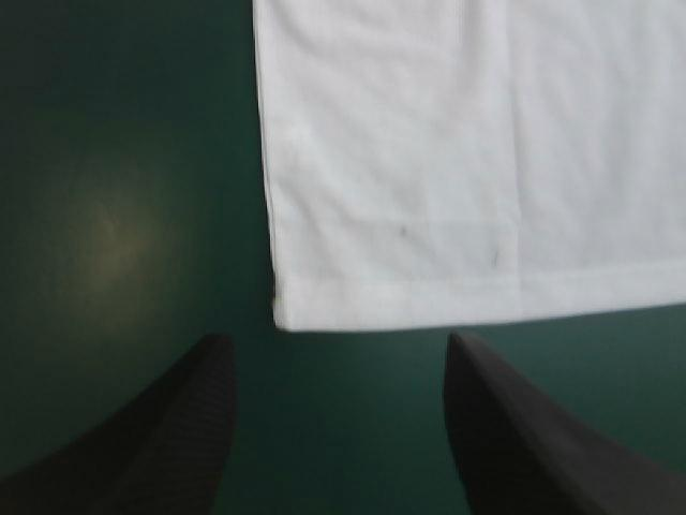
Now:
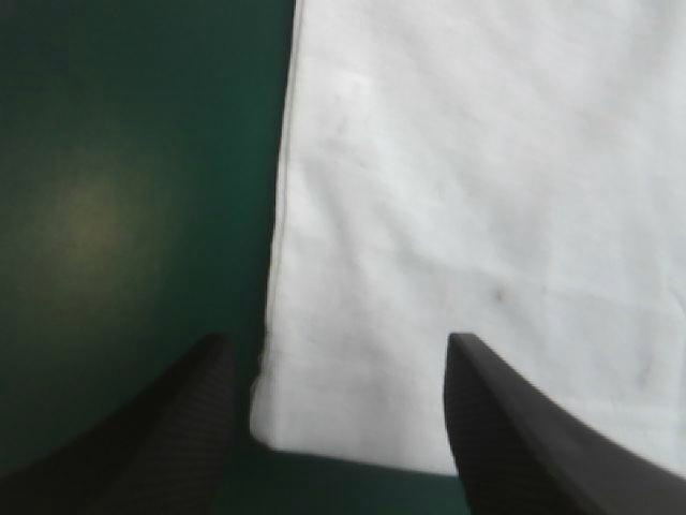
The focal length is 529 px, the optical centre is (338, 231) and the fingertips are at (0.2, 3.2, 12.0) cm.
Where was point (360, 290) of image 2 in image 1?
[323, 243]
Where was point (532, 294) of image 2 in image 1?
[421, 228]
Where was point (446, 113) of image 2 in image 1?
[355, 136]
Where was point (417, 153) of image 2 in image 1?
[342, 163]
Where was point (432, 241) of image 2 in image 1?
[360, 210]
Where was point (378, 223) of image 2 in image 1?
[327, 205]
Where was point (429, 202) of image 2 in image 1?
[354, 188]
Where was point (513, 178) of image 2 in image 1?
[399, 166]
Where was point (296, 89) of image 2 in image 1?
[266, 142]
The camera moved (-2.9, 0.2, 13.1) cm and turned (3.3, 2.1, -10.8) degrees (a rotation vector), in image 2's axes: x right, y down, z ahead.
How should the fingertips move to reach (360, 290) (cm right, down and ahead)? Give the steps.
In image 1: (323, 243)
Lens distortion: small
With the camera's turn undone = (323, 243) rotated by (-3.3, -2.1, 10.8) degrees = (299, 269)
Shift in x = 299 - 360 = -61 px
Pixels from centre = 299 - 338 = -39 px
Depth = (focal length · move right - pixels from centre · move ahead) / shift = (529 · (-2.9) - (-39) · 13.1) / (-61) = (-1534.1 - (-510.9)) / (-61) = -1023.2 / (-61) = 16.8 cm
Right of the camera = (x - centre x) · depth / focal length = (360 - 338) · 16.8 / 529 = 0.7 cm
Down from the camera = (y - centre y) · depth / focal length = (290 - 231) · 16.8 / 529 = 1.9 cm
From the fingertips = (right, down, depth) - fingertips = (0.7, 1.9, 16.8) - (0.2, 3.2, 12.0) = (0.5, -1.3, 4.8) cm
Between the fingers? no
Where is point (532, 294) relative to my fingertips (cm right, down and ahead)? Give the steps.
In image 1: (421, 228)
Lens distortion: small
With the camera's turn undone = (421, 228) rotated by (-3.3, -2.1, 10.8) degrees = (398, 272)
Shift in x = 398 - 532 = -134 px
Pixels from centre = 398 - 338 = 60 px
Depth = (focal length · move right - pixels from centre · move ahead) / shift = (529 · (-2.9) - 60 · 13.1) / (-134) = (-1534.1 - 786) / (-134) = -2320.1 / (-134) = 17.3 cm
Right of the camera = (x - centre x) · depth / focal length = (532 - 338) · 17.3 / 529 = 6.3 cm
Down from the camera = (y - centre y) · depth / focal length = (294 - 231) · 17.3 / 529 = 2.1 cm
From the fingertips = (right, down, depth) - fingertips = (6.3, 2.1, 17.3) - (0.2, 3.2, 12.0) = (6.1, -1.1, 5.3) cm
Between the fingers? no
